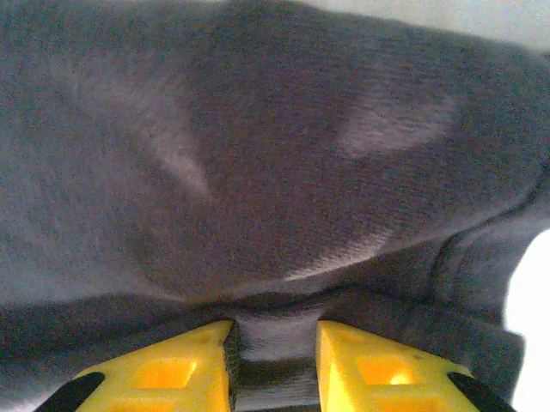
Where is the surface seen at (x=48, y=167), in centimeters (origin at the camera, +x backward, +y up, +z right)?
(-7.1, 0.9, -4.8)

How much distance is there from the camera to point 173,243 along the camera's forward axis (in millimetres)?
81

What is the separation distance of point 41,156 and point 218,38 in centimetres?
4.4

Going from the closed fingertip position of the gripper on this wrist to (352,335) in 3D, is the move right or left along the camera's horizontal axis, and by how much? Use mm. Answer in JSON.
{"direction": "right", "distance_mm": 18}

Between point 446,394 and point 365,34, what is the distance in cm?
6.5

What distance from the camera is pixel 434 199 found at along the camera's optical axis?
0.070 meters

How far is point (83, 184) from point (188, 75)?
33 mm

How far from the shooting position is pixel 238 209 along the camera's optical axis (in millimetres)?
77

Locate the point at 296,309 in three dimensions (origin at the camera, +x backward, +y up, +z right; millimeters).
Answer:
(-88, -26, 5)

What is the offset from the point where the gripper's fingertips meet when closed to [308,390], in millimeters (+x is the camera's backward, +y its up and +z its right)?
(-5, -17, 9)

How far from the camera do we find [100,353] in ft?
0.296

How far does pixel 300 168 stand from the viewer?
7.3 centimetres

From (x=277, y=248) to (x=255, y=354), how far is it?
3.7 cm

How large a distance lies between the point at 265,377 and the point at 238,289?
0.105 feet

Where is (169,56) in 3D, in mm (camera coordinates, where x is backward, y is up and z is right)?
(-62, 29, -20)

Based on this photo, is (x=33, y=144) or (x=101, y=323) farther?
(x=101, y=323)

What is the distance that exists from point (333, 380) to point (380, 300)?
27 mm

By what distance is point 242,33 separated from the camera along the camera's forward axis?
0.203 feet

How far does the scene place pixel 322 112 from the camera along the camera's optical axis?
0.068 metres

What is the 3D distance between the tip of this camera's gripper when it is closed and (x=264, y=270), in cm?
2.6

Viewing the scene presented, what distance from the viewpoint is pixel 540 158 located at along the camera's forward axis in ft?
0.225

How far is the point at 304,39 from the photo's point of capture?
0.063 meters

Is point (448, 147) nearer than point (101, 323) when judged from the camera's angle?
Yes
